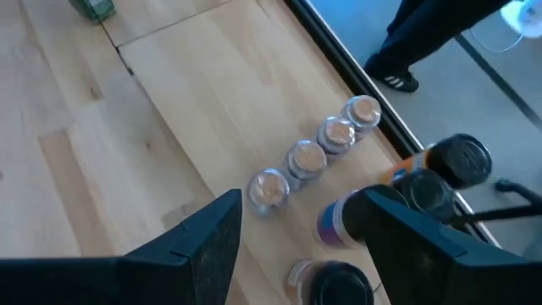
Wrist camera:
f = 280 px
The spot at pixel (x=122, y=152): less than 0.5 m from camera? yep
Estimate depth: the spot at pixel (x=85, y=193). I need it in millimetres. 316 mm
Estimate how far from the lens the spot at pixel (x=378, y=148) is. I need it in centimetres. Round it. 35 cm
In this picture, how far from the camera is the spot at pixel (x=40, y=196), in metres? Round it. 0.31 m
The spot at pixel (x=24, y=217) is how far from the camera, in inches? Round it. 12 in
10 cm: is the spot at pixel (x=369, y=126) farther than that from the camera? yep
